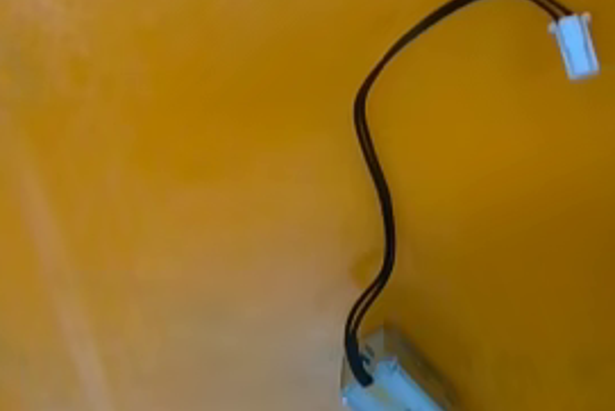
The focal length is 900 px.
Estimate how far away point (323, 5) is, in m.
0.13
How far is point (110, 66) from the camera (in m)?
0.13
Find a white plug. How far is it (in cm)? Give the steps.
Location: (573, 37)
Endpoints: (568, 14), (580, 79)
Span in the image = sqrt((580 - 568)^2 + (79 - 14)^2) = 66 px
Physical span: about 1.0 cm
Distance = focal length * physical span / span in the image = 900 * 1.0 / 66 = 13.6 cm
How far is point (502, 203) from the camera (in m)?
0.14
